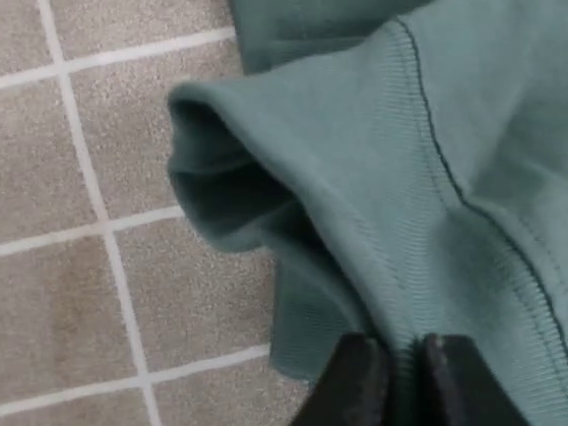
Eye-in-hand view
distance from camera to the point at (208, 410) in inches? Roughly is fine. Return JSON. -> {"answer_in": 9}
Range to the point at (64, 342) in inches? Roughly is fine. Return JSON. -> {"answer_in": 9}
Estimate the camera's range to the point at (286, 348). Answer in inches. Roughly is fine. Return JSON. -> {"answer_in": 9}
camera to the point at (288, 364) distance pls
Answer in inches. Roughly is fine. Return JSON. -> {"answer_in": 9}
The point at (240, 73) is how far from the camera in inches? Roughly is fine. Return JSON. -> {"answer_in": 9}
Estimate depth: the point at (73, 288). Answer in inches. Roughly is fine. Return JSON. -> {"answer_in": 9}
please estimate depth for the point at (512, 141)
Answer in inches. Roughly is fine. Return JSON. -> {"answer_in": 8}
